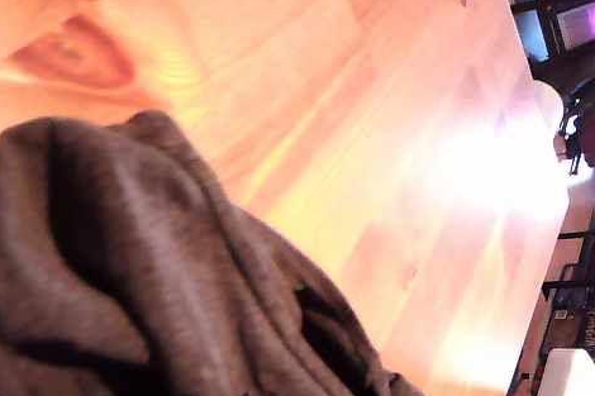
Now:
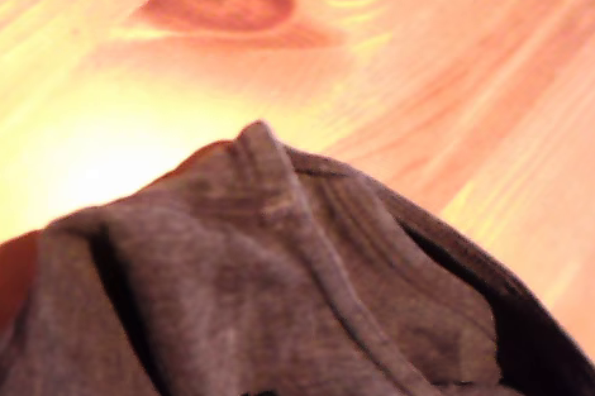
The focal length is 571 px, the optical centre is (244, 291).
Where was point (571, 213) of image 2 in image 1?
[324, 255]
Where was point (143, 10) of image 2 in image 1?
[13, 58]
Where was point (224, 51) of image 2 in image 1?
[80, 101]
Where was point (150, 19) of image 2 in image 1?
[18, 66]
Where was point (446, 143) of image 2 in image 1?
[243, 196]
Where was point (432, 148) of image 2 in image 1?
[234, 198]
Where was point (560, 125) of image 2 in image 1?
[316, 191]
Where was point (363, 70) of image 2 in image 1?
[186, 133]
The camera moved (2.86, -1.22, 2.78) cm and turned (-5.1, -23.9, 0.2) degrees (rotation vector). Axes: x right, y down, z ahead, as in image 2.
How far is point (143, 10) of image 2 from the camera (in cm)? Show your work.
Same point in image 1: (13, 58)
Lens distortion: small
Corrected for the turn = (13, 58) rotated by (5.1, 23.9, -0.2) degrees = (258, 17)
Shift in x = 258 - 143 = 115 px
Pixels from centre = 258 - 244 = 14 px
Depth = (focal length · move right - pixels from centre · move ahead) / shift = (571 · 2.86 - 14 · 2.78) / 115 = (1633.06 - 38.92) / 115 = 1594.14 / 115 = 13.9 cm
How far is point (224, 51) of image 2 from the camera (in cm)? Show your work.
Same point in image 1: (80, 101)
Lens distortion: small
Corrected for the turn = (80, 101) rotated by (5.1, 23.9, -0.2) degrees = (321, 49)
Shift in x = 321 - 224 = 97 px
Pixels from centre = 321 - 244 = 77 px
Depth = (focal length · move right - pixels from centre · move ahead) / shift = (571 · 2.86 - 77 · 2.78) / 97 = (1633.06 - 214.06) / 97 = 1419 / 97 = 14.6 cm
